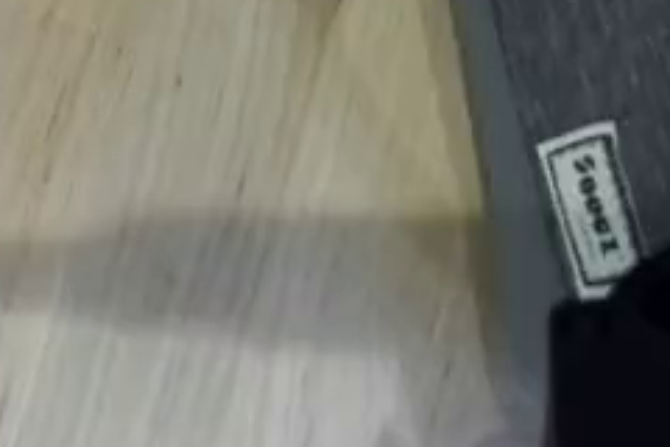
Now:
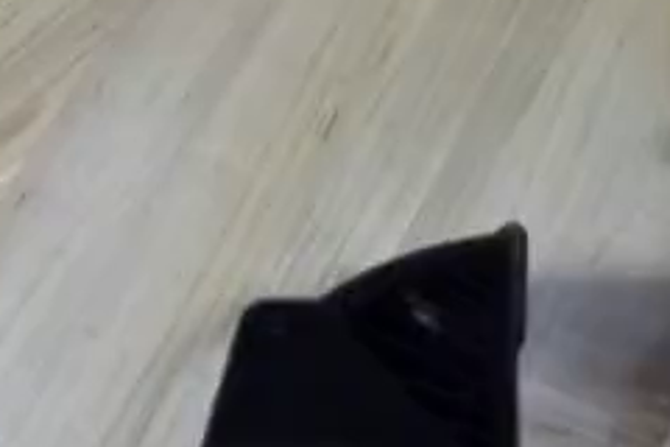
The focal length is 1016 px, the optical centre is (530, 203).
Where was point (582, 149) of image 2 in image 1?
out of view
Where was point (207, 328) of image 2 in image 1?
out of view
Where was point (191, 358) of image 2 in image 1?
out of view
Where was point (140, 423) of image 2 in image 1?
out of view
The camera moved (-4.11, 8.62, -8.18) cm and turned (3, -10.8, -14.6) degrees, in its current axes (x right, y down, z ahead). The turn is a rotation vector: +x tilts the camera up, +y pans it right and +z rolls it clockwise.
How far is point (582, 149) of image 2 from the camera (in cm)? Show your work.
Match in image 1: out of view, so can't triangulate
Estimated depth ≈ 34.1 cm
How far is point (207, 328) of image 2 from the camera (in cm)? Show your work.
Match in image 1: out of view, so can't triangulate
Estimated depth ≈ 32.9 cm
